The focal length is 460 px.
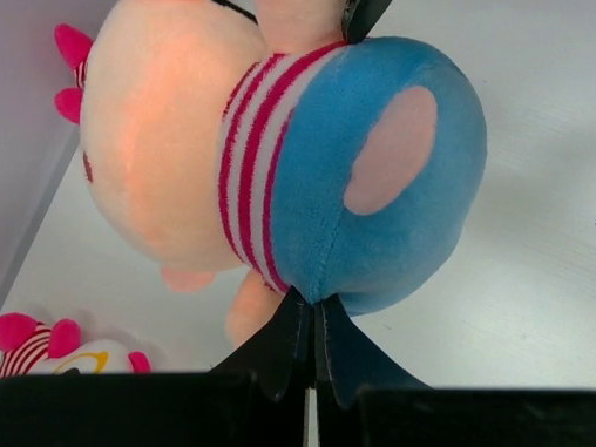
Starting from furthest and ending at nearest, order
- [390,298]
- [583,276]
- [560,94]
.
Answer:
[560,94], [583,276], [390,298]

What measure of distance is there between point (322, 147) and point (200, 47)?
61 millimetres

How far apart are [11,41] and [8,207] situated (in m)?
0.189

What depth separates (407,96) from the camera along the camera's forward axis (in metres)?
0.110

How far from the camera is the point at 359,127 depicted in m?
0.109

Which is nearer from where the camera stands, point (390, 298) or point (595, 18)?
point (390, 298)

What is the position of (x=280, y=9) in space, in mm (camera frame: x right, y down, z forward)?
(-4, -56, 122)

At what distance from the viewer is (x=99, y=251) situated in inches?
20.98

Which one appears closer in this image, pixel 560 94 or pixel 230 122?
pixel 230 122

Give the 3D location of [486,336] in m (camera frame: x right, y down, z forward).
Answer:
(0.167, 0.100, 0.397)

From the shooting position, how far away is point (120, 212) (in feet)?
0.526

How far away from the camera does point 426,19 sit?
17.87 inches

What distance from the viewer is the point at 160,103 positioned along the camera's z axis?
0.481ft

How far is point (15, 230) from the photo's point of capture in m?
0.570

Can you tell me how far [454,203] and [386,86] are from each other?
4.0 cm

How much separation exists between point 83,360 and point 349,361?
43.2cm

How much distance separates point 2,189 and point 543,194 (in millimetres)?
575

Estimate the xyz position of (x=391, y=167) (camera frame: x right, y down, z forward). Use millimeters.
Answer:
(23, -14, 112)

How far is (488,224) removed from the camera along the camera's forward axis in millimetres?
409

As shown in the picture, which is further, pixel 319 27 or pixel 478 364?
pixel 478 364

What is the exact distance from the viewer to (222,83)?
0.470 feet

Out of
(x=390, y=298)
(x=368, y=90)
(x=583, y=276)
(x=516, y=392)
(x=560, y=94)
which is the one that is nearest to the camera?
(x=516, y=392)

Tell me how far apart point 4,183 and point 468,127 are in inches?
22.09
